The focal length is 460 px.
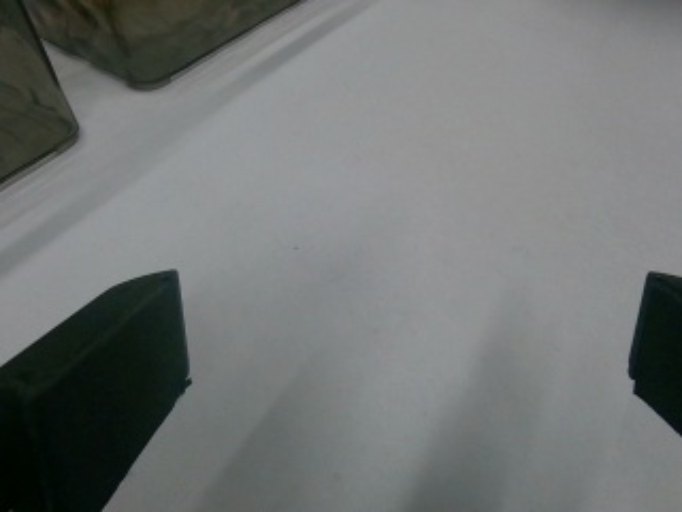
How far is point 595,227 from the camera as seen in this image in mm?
170

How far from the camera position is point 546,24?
271 mm

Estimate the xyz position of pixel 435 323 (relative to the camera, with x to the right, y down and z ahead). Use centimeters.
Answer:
(2.9, 2.1, 14.1)

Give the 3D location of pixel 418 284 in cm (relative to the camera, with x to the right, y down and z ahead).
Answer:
(2.5, 0.9, 14.9)

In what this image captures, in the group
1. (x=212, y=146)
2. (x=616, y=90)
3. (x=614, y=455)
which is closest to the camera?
(x=614, y=455)

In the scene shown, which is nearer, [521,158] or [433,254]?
[433,254]

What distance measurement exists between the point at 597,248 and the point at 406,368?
0.292ft

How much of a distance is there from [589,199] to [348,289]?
10.7cm

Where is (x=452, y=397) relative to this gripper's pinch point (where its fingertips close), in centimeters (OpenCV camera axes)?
(1.5, 3.3, 1.5)

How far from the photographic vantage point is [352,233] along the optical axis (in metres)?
0.161

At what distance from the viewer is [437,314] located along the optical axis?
5.62 inches

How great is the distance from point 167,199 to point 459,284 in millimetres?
105

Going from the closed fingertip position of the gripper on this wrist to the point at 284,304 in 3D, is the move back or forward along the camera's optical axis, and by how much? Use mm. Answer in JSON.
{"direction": "forward", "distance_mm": 31}

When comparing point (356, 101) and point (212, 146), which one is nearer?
point (212, 146)

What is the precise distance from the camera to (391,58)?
0.233 meters

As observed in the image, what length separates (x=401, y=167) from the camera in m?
0.183

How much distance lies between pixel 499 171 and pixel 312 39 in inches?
4.86

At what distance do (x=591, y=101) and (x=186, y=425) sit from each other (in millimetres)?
229

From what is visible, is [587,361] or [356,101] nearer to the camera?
[587,361]

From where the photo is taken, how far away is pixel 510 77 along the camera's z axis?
0.231 m

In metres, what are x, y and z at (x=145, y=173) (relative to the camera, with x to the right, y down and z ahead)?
(-0.071, -0.030, 0.173)

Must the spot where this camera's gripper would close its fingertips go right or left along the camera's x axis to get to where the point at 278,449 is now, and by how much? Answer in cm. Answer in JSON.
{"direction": "left", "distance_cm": 3.2}

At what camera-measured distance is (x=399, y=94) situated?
0.214 metres

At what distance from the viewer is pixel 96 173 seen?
0.171 metres

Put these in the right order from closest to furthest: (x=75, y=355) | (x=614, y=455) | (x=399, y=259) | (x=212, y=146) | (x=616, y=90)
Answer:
(x=75, y=355) < (x=614, y=455) < (x=399, y=259) < (x=212, y=146) < (x=616, y=90)

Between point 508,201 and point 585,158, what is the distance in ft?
0.165

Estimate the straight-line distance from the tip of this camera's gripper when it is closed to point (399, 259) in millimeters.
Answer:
44
